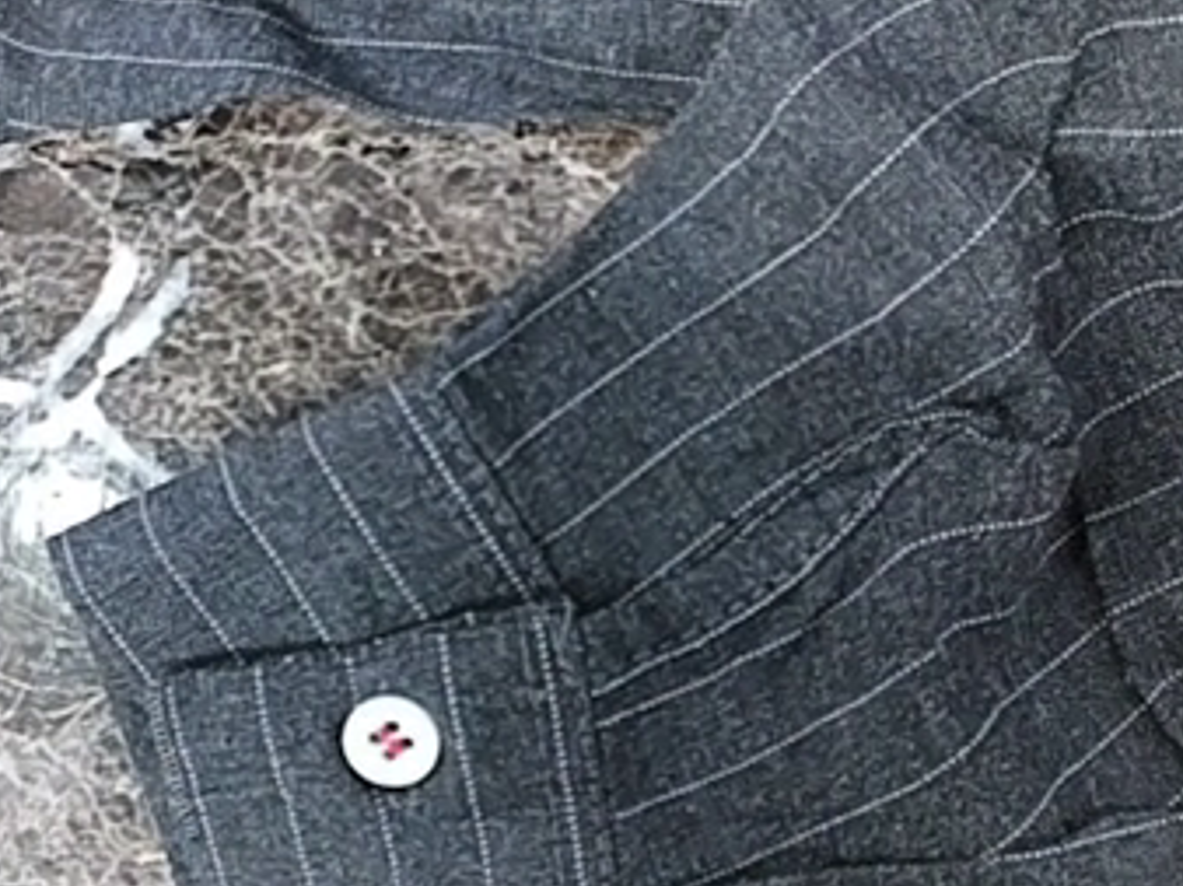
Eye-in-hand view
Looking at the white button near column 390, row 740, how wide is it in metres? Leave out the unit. 0.012
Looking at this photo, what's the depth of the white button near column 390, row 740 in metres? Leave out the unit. 0.137
